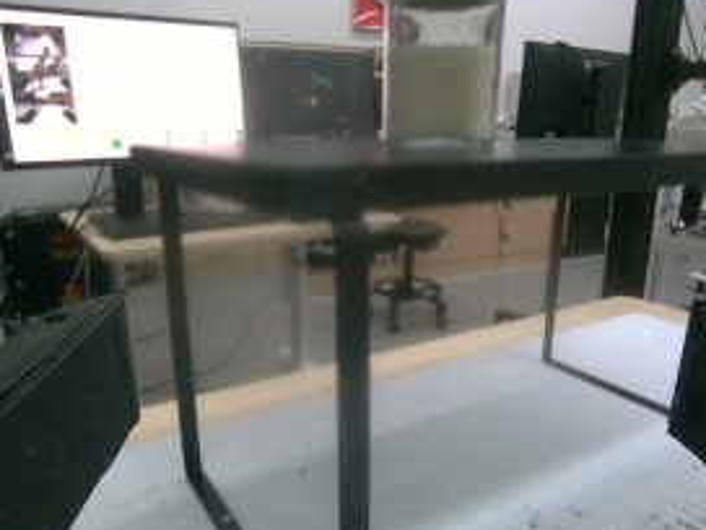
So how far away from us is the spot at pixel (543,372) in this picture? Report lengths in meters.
0.53
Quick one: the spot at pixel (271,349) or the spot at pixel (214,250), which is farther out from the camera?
spot at pixel (271,349)
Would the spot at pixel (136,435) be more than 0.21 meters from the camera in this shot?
Yes
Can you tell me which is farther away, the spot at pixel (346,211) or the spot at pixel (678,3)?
spot at pixel (678,3)
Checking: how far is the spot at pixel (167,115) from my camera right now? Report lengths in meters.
1.45
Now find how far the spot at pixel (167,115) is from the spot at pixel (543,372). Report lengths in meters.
1.23
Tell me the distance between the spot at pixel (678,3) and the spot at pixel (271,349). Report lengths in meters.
1.57
